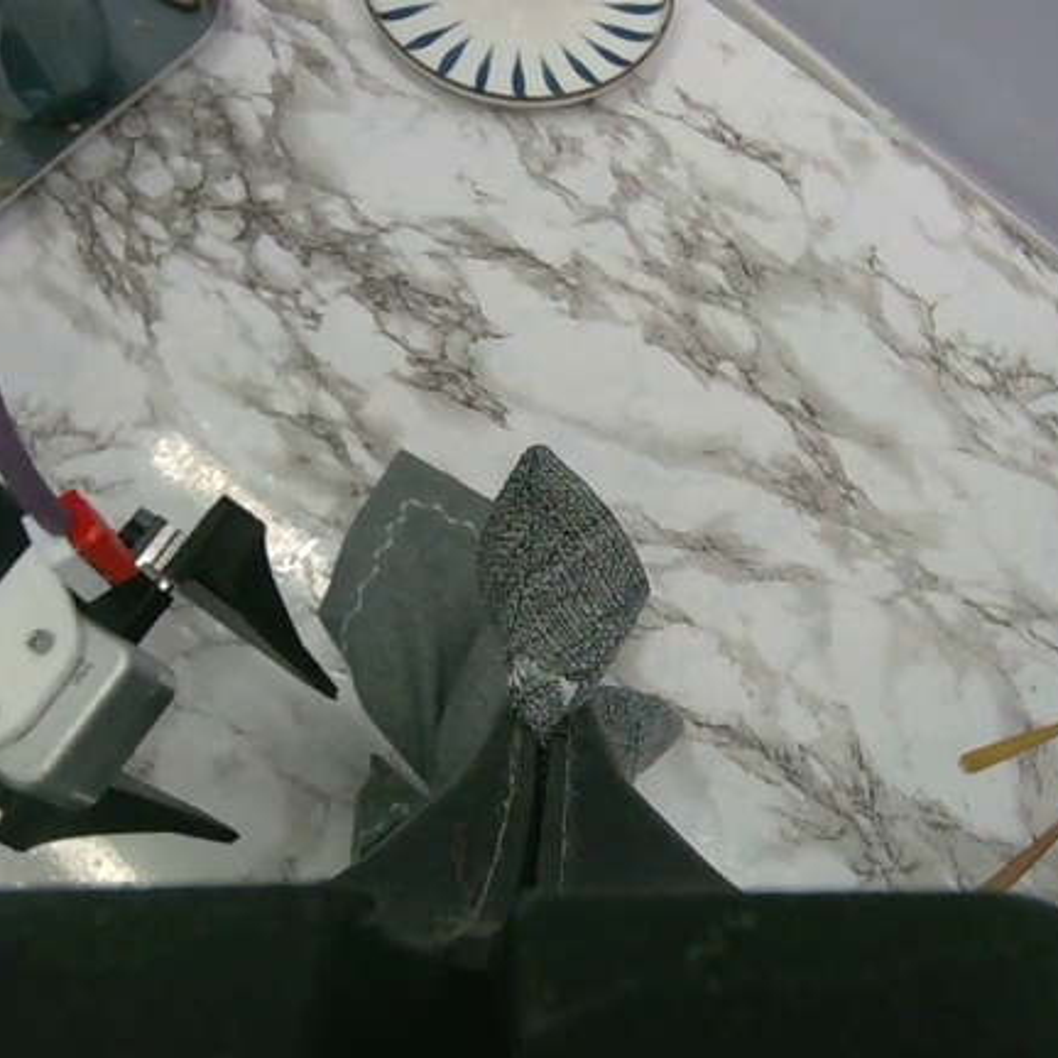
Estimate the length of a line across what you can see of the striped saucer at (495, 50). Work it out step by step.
Actual span: about 15.4 cm
Opposite edges: (402, 53), (647, 53)
Span in the image = 647 - 402 = 245 px
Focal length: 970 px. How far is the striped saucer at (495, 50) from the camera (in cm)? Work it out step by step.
Depth = focal length * actual span / span in the image = 970 * 15.4 / 245 = 61.0 cm
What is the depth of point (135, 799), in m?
0.32
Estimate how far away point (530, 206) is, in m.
0.58
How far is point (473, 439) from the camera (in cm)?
54.3
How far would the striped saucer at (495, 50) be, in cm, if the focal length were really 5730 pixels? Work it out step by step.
Depth = focal length * actual span / span in the image = 5730 * 15.4 / 245 = 360.2 cm
